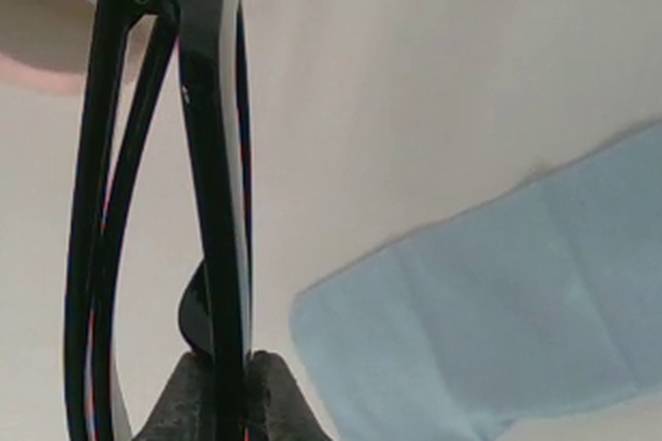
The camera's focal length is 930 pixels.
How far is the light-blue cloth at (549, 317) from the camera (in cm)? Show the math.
Actual span ≈ 6.5 cm
Endpoints: (497, 201), (590, 407)
Apparent span = √((590 - 497)² + (407 - 201)²) = 226 px
Distance = focal length × actual span / apparent span = 930 × 6.5 / 226 = 26.7 cm
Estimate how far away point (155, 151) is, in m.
0.311
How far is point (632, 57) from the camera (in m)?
0.267
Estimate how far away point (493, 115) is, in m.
0.278
